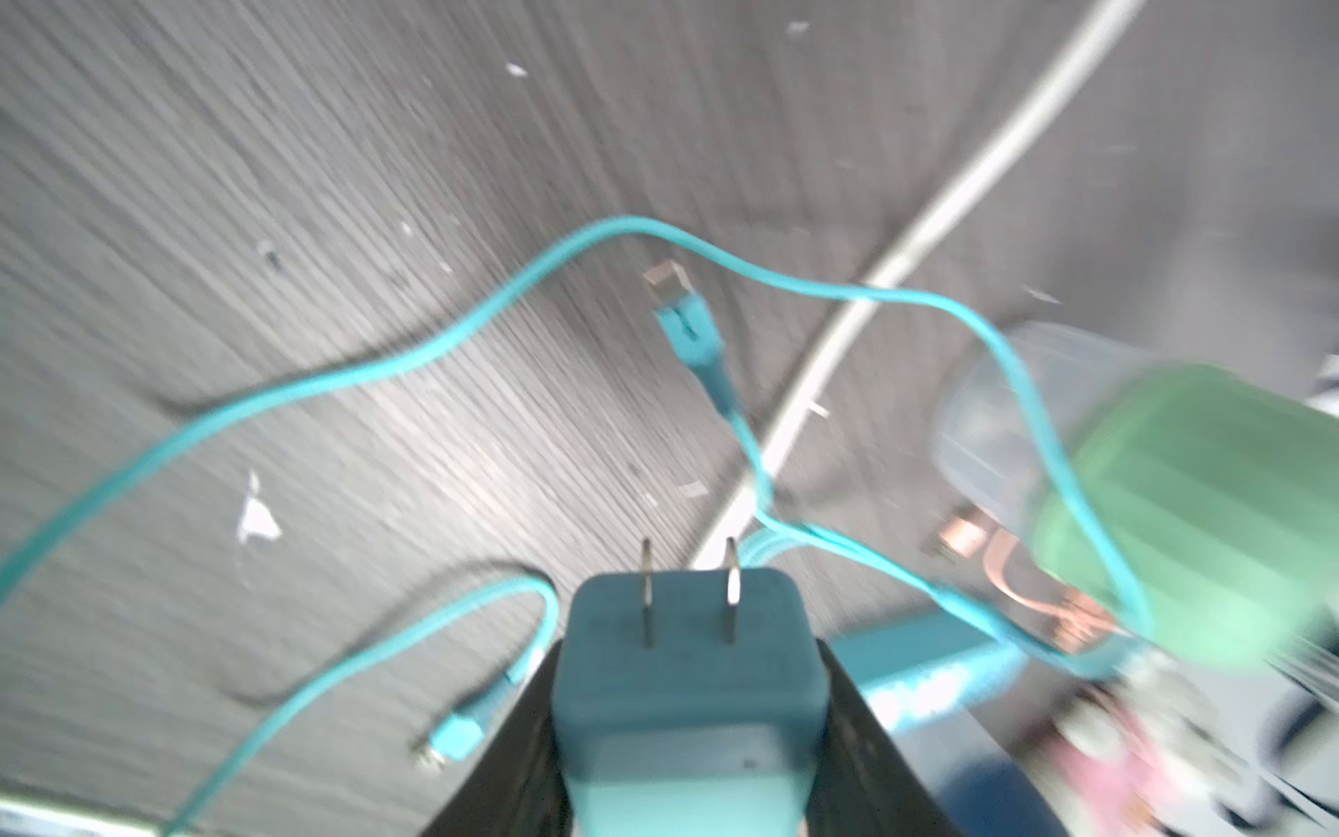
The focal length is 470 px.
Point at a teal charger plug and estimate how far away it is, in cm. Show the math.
Pixel: (690, 681)
Edges: (551, 701), (828, 701)
Size in the image = 828 − 551 = 277 px
Actual size ≈ 3.9 cm
Depth = focal length × actual size / size in the image = 470 × 3.9 / 277 = 6.6 cm
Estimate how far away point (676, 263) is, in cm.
13.2
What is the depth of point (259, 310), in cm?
10.1
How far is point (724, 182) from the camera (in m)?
0.127
